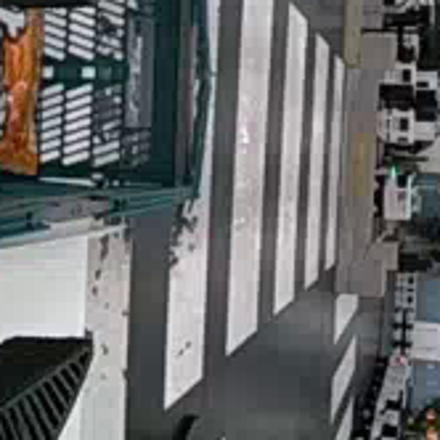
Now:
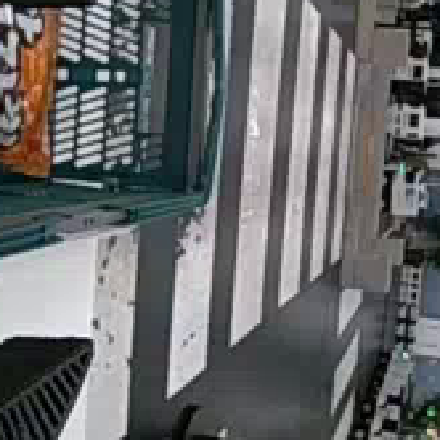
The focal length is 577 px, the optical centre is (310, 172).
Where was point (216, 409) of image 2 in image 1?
[214, 419]
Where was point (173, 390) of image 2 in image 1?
[170, 401]
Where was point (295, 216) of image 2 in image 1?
[288, 222]
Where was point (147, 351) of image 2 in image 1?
[142, 361]
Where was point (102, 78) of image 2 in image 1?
[87, 75]
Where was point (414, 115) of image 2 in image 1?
[404, 119]
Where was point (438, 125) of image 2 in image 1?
[428, 129]
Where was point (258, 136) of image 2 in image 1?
[248, 143]
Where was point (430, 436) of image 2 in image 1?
[431, 439]
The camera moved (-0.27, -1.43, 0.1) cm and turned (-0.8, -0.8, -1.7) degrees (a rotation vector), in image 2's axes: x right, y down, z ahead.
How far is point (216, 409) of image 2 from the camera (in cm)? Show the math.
Same point in image 1: (214, 419)
Lens distortion: small
Corrected for the turn = (214, 419) rotated by (0.8, 0.8, 1.7) degrees = (216, 406)
Disparity in y = 406 - 409 = -3 px, too small to triangulate
Depth by eye: about 307.0 cm
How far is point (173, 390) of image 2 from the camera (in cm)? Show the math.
Same point in image 1: (170, 401)
Lens distortion: small
Corrected for the turn = (170, 401) rotated by (0.8, 0.8, 1.7) degrees = (173, 387)
Disparity in y = 387 - 390 = -3 px, too small to triangulate
Depth by eye: about 253.7 cm
